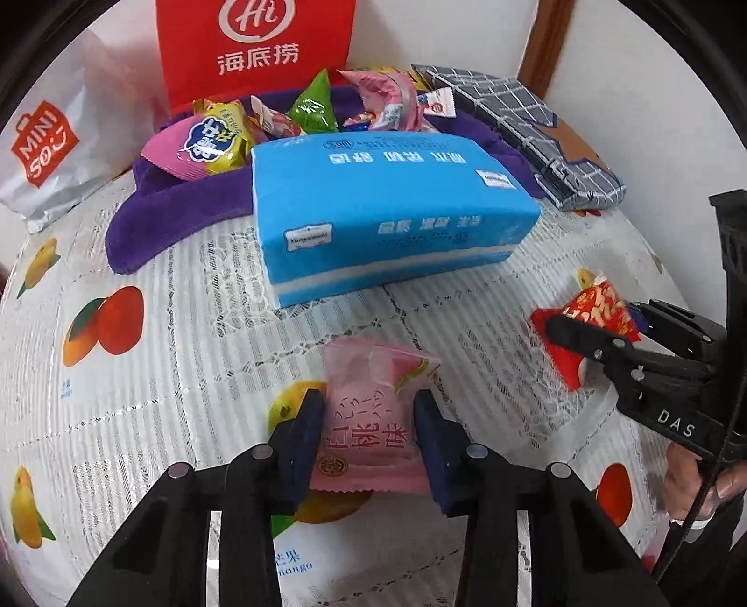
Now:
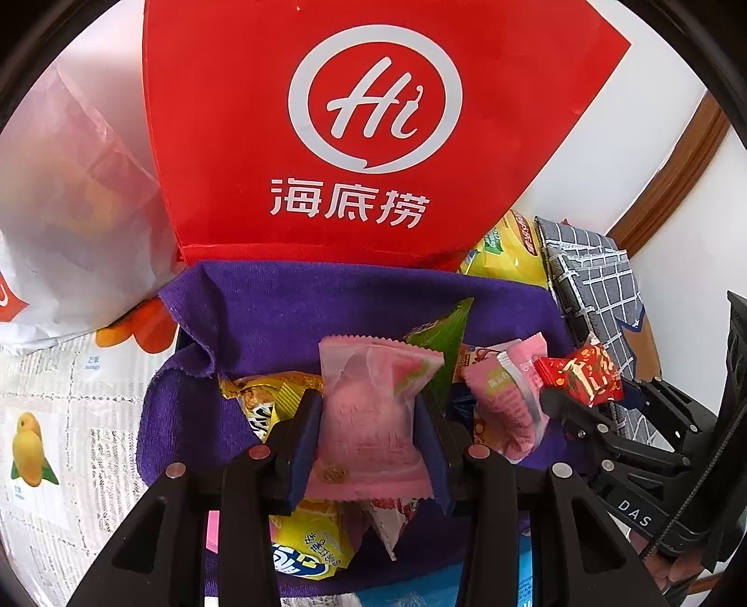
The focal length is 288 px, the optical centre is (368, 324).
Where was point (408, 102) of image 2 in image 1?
[269, 7]
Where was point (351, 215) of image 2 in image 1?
[261, 64]
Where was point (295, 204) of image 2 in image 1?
[231, 66]
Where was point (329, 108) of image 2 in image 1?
[237, 20]
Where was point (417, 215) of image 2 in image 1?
[295, 54]
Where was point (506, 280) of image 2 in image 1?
hidden
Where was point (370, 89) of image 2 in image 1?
[252, 8]
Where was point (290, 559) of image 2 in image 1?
[210, 138]
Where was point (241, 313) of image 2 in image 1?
hidden
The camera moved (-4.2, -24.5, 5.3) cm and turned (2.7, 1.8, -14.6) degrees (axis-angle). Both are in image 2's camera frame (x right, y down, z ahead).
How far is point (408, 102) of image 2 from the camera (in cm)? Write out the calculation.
Match in image 1: (269, 7)
Lens distortion: too large to triangulate
Estimated depth ≈ 10.4 cm
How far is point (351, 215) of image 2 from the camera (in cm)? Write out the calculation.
Match in image 1: (261, 64)
Lens distortion: too large to triangulate
Estimated depth ≈ 16.6 cm
